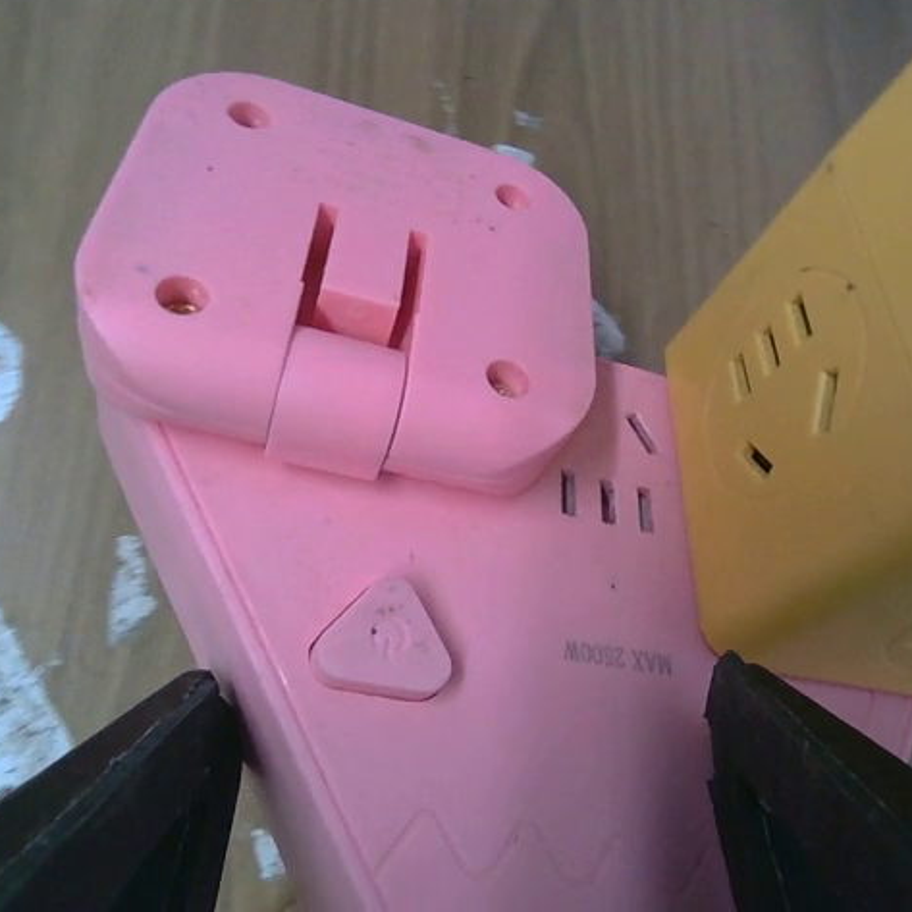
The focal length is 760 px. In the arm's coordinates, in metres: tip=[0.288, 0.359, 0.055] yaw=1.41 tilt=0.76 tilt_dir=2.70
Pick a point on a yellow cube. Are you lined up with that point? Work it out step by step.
Yellow cube: at (876, 380)
Going straight down, the gripper lands at: (473, 711)
Gap right in the picture ~ 0.036 m
Gap up in the picture ~ 0.034 m
Picture right, in the arm's axes = (cos(yaw), sin(yaw)) = (cos(1.41), sin(1.41)) = (0.160, 0.987)
Picture up, in the arm's axes = (-sin(yaw), cos(yaw)) = (-0.987, 0.160)
Move = gap right * picture right + gap up * picture up = 0.036 * (0.160, 0.987) + 0.034 * (-0.987, 0.160) = (-0.028, 0.041) m
Goal = tip + move = (0.288, 0.359) + (-0.028, 0.041) = (0.260, 0.400) m
Length of the move = sqrt((-0.028)**2 + 0.041**2) = 0.050 m
Lined up (within 0.02 m)? 0.050 >= 0.02, so no
